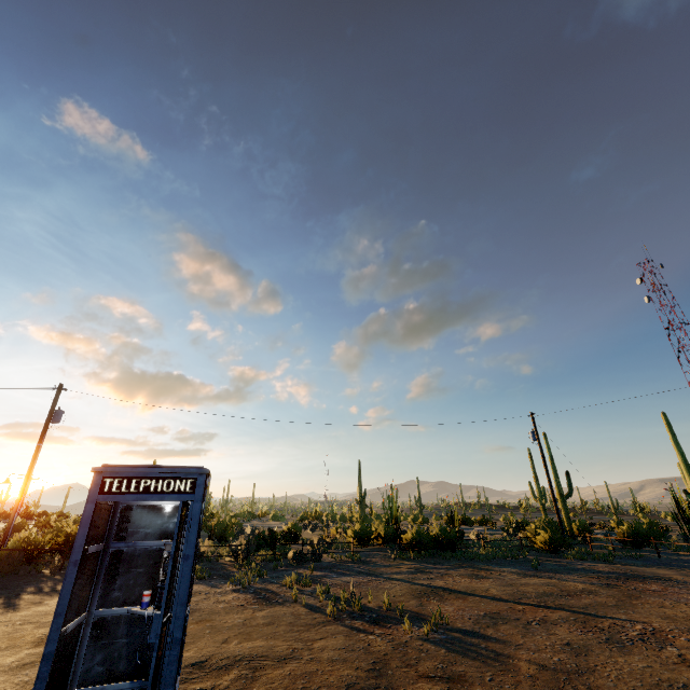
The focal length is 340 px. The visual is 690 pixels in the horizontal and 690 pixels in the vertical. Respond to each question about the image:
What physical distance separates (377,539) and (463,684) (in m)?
21.0

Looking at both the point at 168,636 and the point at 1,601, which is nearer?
the point at 168,636

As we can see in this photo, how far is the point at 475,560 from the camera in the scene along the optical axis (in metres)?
18.1

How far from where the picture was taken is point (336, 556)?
58.3 feet

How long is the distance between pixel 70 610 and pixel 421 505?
76.5m

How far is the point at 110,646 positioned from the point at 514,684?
5.50 m

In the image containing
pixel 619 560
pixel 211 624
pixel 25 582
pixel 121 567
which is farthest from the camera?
pixel 619 560

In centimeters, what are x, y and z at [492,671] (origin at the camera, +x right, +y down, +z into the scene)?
(236, 523, 553)

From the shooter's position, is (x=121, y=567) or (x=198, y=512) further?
(x=121, y=567)

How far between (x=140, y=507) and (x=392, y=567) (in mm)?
15084

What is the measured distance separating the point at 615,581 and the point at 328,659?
12.5 meters

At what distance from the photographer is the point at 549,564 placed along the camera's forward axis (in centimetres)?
1656

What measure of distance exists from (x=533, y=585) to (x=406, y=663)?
28.0 feet

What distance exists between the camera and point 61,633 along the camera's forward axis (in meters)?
2.90

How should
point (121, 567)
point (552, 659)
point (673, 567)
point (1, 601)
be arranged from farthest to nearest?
point (673, 567) → point (1, 601) → point (552, 659) → point (121, 567)

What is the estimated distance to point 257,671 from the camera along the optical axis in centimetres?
562

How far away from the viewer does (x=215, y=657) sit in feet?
20.1

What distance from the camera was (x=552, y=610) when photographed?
8727 millimetres

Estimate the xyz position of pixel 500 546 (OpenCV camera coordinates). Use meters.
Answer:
(10.09, 13.02, 22.34)

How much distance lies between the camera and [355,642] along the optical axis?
22.3 feet

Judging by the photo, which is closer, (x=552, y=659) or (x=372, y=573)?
(x=552, y=659)

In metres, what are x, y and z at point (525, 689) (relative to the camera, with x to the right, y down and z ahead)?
(2.58, 4.92, 4.93)

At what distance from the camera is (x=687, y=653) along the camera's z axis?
5.98m
